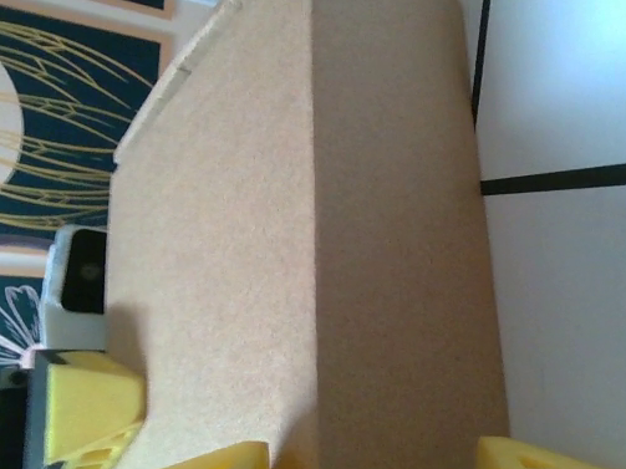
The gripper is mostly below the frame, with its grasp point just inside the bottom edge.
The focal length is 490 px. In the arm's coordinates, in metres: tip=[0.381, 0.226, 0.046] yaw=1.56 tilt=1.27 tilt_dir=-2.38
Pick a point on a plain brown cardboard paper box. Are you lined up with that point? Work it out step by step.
Plain brown cardboard paper box: at (300, 297)
Spot straight below the gripper: (376, 465)
Gap right in the image ≈ 0.000 m
Gap up in the image ≈ 0.032 m
Image right, in the arm's axes = (cos(yaw), sin(yaw)) = (cos(1.56), sin(1.56)) = (0.011, 1.000)
Image up, in the arm's axes = (-sin(yaw), cos(yaw)) = (-1.000, 0.011)
Move = gap right · image right + gap up · image up = 0.000 · (0.011, 1.000) + 0.032 · (-1.000, 0.011) = (-0.032, 0.000) m
Goal = tip + move = (0.381, 0.226) + (-0.032, 0.000) = (0.349, 0.226) m
Length of the move = √((-0.032)² + 0.000²) = 0.032 m
Lined up (within 0.02 m)? 0.032 ≥ 0.02, so no
